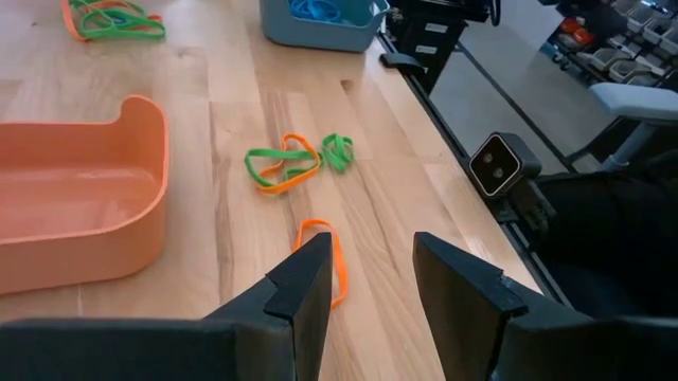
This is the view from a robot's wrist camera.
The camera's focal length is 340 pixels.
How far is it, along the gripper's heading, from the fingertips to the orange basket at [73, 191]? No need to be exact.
Approx. 11 cm.

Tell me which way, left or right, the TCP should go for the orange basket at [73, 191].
Left.

